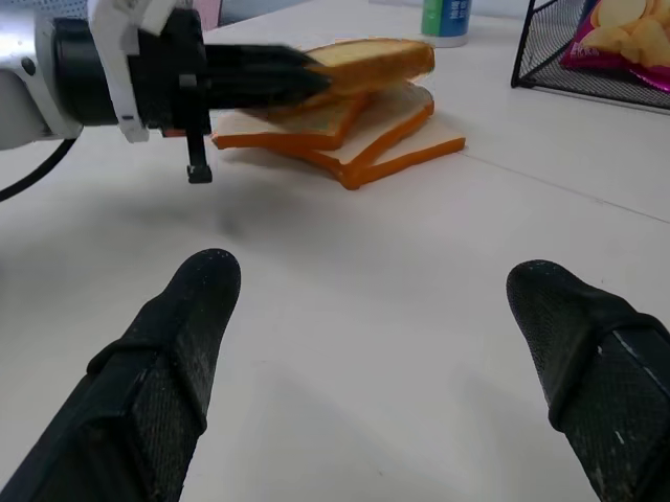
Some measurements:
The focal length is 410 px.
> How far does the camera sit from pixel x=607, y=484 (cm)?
6.7cm
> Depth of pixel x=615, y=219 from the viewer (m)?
0.236m
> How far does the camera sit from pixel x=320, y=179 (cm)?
28.4cm
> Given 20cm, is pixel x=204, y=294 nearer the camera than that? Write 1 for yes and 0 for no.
1
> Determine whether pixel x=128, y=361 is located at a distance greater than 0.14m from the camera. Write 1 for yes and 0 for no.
0
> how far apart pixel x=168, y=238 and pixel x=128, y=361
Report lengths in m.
0.186m
